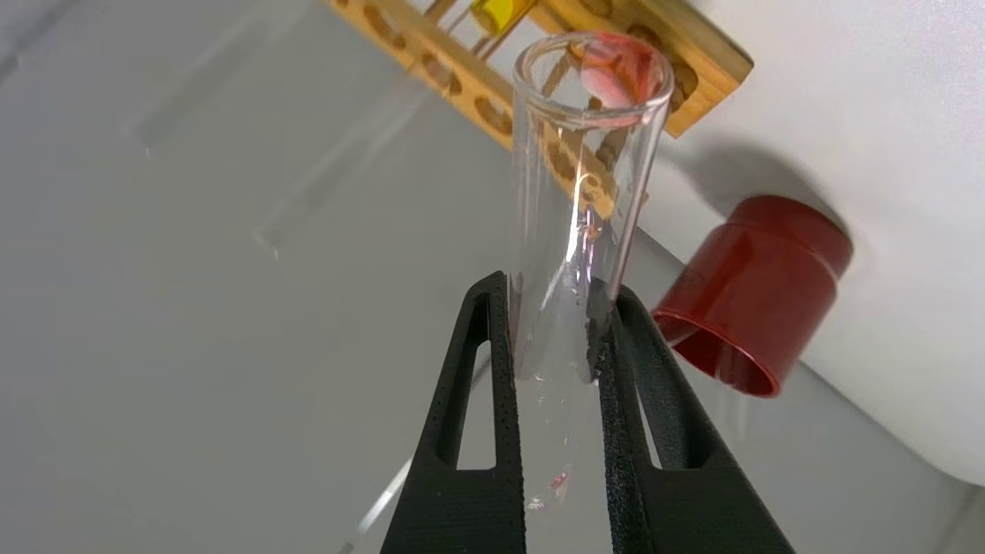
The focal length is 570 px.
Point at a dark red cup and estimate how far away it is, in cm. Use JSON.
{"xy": [743, 307], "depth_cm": 28.9}
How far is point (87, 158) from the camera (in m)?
0.41
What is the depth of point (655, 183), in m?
0.39
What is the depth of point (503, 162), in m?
0.46
